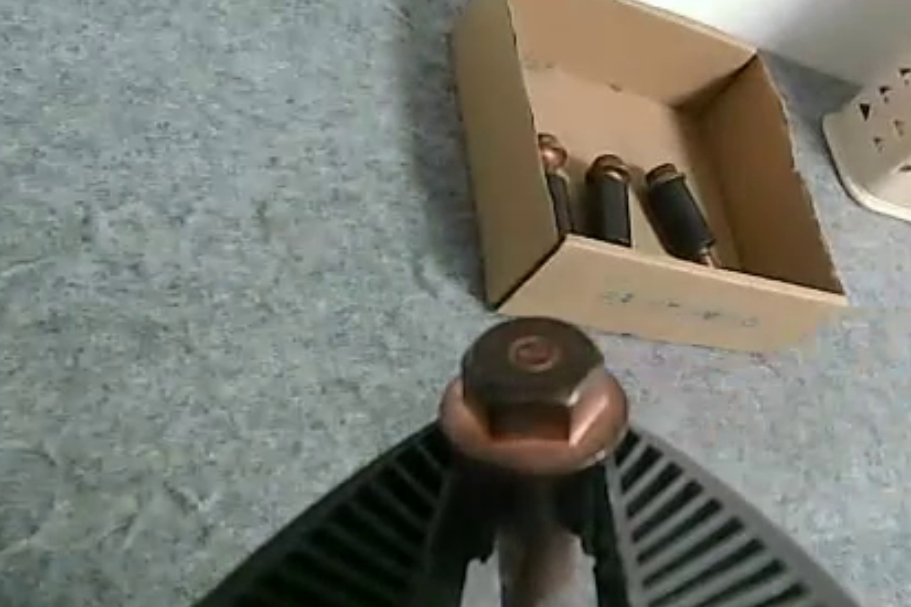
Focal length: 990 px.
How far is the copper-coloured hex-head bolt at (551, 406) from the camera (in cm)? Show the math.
Physical size ≈ 2.1 cm
Endpoints: (463, 362), (619, 440)
Size in pixels = √((619 - 463)² + (440 - 362)²) = 174 px
Distance from the camera = focal length × physical size / size in pixels = 990 × 2.1 / 174 = 11.9 cm
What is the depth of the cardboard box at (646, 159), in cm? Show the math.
Physical size ≈ 16.0 cm
Endpoints: (625, 0), (672, 341)
Size in pixels = √((672 - 625)² + (341 - 0)²) = 344 px
Distance from the camera = focal length × physical size / size in pixels = 990 × 16.0 / 344 = 46.0 cm
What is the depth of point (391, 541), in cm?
10.2
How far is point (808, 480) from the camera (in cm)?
43.1
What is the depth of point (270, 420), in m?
0.31
